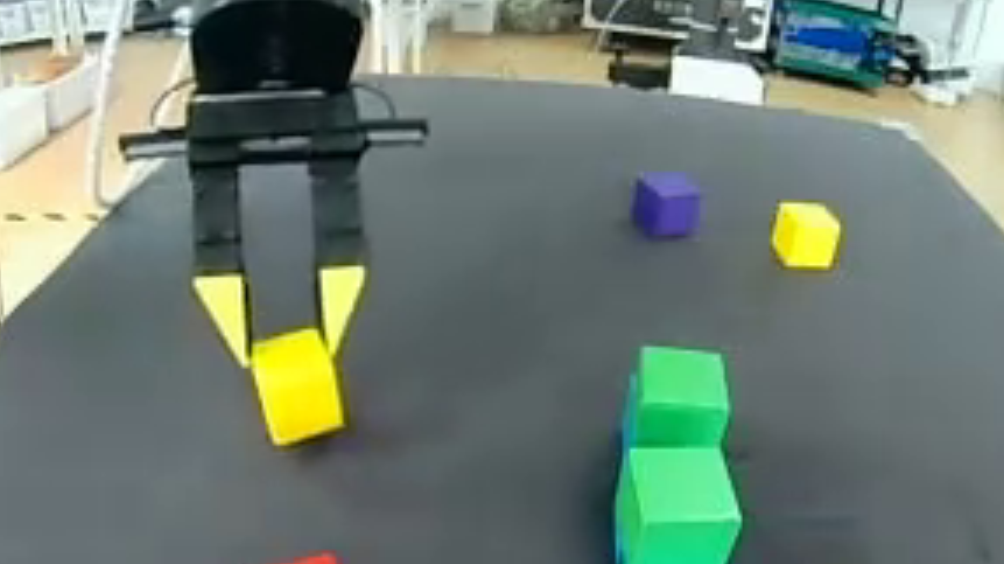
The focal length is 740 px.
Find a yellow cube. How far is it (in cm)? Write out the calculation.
Location: (295, 369)
Opposite edges: (284, 334), (311, 436)
Size in pixels = sqrt((311 - 284)^2 + (436 - 334)^2) = 106 px
Physical size ≈ 4.2 cm
Distance = focal length * physical size / size in pixels = 740 * 4.2 / 106 = 29.3 cm
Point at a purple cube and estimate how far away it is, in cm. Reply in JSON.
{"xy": [666, 201], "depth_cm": 43.9}
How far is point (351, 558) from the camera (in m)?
0.249
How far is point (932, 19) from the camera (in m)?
3.735
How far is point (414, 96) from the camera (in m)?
0.635
